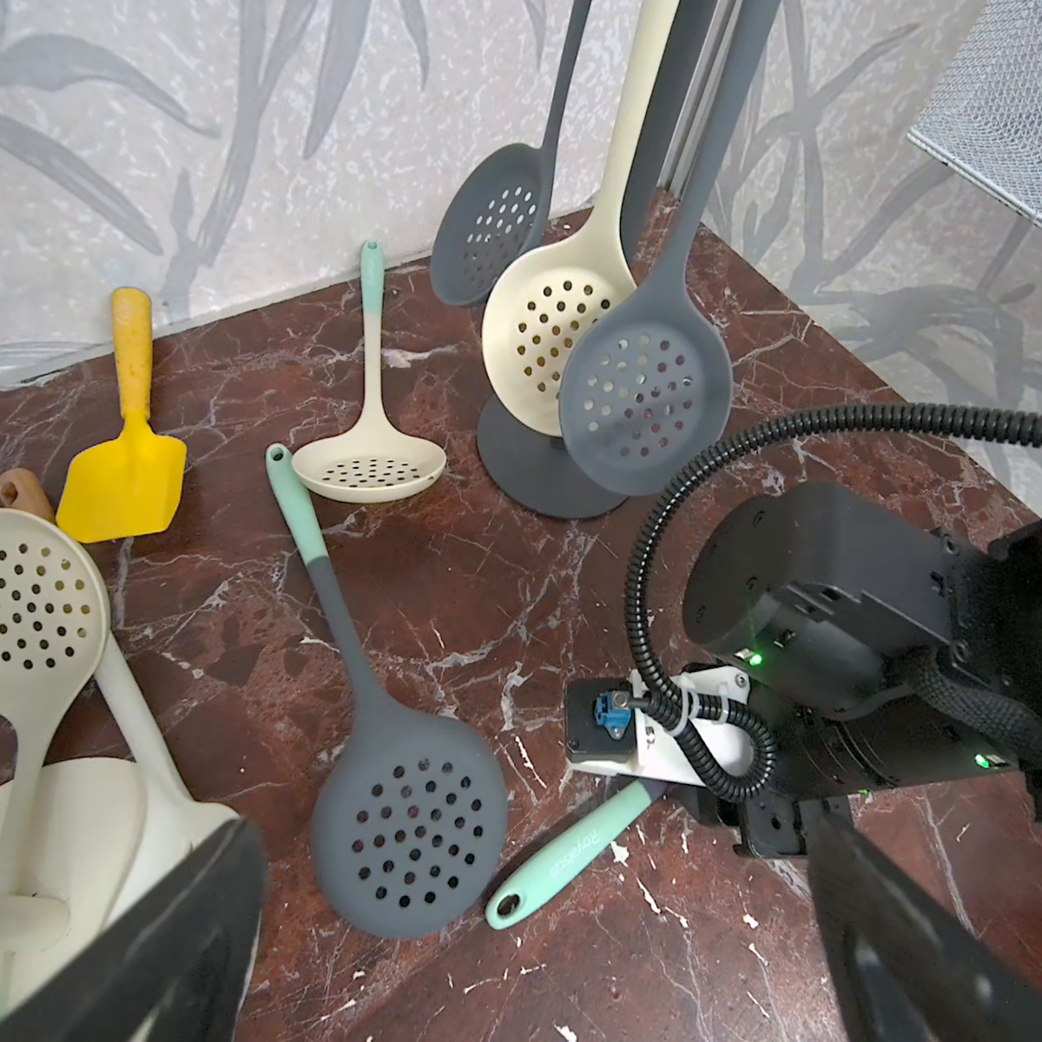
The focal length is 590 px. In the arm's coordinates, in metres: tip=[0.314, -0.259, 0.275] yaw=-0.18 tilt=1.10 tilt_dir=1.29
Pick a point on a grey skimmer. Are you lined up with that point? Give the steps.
Grey skimmer: pixel (408, 811)
Where the gripper would land if lowered straight down: (445, 925)
Offset right in the image ≈ -0.024 m
Offset up in the image ≈ 0.044 m
Image right, in the arm's axes = (cos(yaw), sin(yaw)) = (cos(-0.18), sin(-0.18)) = (0.984, -0.179)
Image up, in the arm's axes = (-sin(yaw), cos(yaw)) = (0.179, 0.984)
Move = offset right × image right + offset up × image up = -0.024 × (0.984, -0.179) + 0.044 × (0.179, 0.984) = (-0.016, 0.048) m
Target = tip + move = (0.314, -0.259) + (-0.016, 0.048) = (0.298, -0.211) m
Distance to move = √((-0.016)² + 0.048²) = 0.051 m
Lined up (within 0.02 m)? 0.051 ≥ 0.02, so no
